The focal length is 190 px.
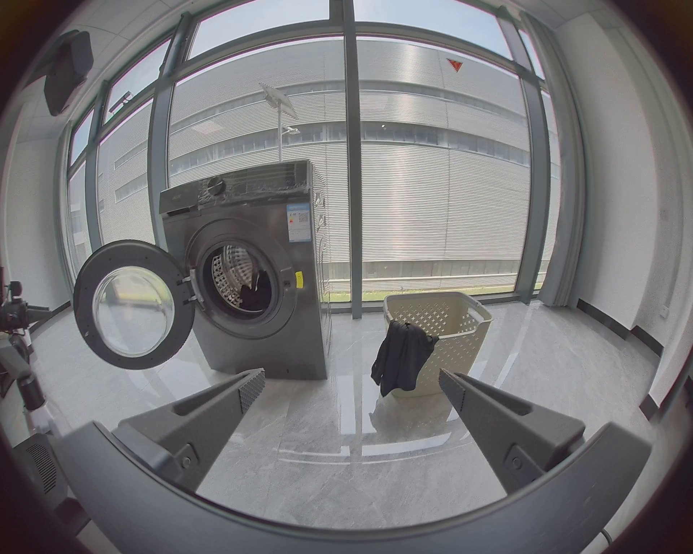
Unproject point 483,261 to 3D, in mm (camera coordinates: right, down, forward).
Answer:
(1060, -122, 1247)

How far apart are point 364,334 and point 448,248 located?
0.816 m

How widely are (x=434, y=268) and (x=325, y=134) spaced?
3.724 ft

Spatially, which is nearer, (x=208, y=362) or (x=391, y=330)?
(x=391, y=330)

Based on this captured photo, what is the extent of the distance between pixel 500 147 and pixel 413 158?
29.09 inches

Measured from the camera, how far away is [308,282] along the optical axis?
586 millimetres

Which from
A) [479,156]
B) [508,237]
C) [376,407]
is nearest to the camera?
[376,407]

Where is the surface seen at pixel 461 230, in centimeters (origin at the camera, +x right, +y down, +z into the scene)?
(80.0, -32.3, 115.6)

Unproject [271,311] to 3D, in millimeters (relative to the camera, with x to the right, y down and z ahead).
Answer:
(-262, 121, 630)

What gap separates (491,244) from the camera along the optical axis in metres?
1.197

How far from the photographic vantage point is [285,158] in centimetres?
99.7

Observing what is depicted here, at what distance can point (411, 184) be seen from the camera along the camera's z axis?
3.431 ft

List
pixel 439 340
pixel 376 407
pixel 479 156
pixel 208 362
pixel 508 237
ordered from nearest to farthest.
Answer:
pixel 439 340, pixel 376 407, pixel 208 362, pixel 479 156, pixel 508 237

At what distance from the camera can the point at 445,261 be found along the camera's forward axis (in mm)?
1246

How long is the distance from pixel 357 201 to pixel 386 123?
535mm

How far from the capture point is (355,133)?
2.808 feet

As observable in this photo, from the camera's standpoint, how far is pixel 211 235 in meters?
0.536

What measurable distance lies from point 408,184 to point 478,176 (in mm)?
540

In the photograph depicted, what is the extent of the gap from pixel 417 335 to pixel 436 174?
3.378 ft

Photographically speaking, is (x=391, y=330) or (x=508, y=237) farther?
(x=508, y=237)

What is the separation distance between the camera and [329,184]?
105.5cm

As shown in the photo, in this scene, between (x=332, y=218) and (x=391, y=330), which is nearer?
(x=391, y=330)

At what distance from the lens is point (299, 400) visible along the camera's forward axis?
65.9 centimetres
